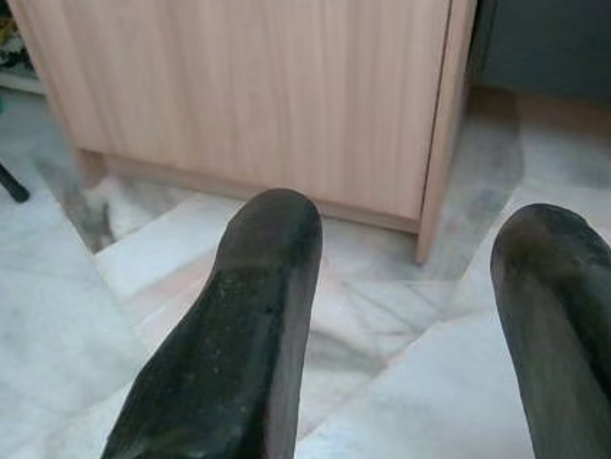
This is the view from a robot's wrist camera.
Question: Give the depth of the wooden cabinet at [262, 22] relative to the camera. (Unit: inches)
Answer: 26.1 inches

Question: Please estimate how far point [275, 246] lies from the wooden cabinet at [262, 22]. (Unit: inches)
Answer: 24.7 inches

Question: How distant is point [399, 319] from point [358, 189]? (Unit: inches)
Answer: 7.3 inches

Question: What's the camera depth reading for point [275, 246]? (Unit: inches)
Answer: 3.3 inches

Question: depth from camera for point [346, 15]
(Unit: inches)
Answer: 24.5 inches

